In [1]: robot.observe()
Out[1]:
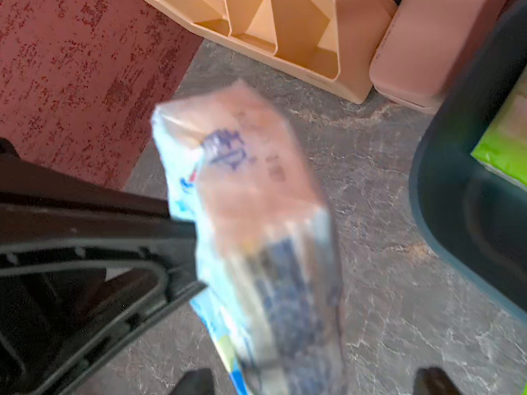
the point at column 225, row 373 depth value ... 39 centimetres
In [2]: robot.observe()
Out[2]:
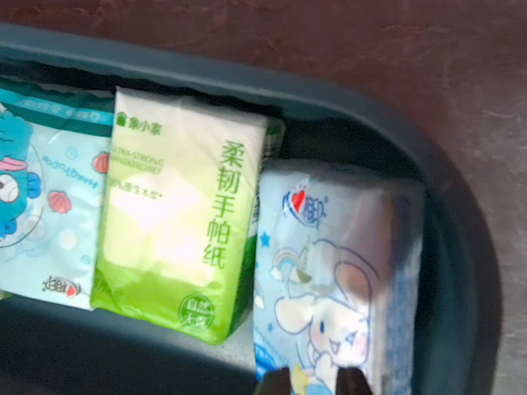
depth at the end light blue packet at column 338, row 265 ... 12 centimetres
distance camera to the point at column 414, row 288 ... 13 centimetres
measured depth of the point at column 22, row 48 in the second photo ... 11 centimetres
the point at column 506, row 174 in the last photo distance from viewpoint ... 15 centimetres
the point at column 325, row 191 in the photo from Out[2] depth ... 13 centimetres
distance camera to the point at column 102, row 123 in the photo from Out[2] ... 15 centimetres
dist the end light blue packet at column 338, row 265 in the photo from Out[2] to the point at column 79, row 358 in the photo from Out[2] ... 14 centimetres
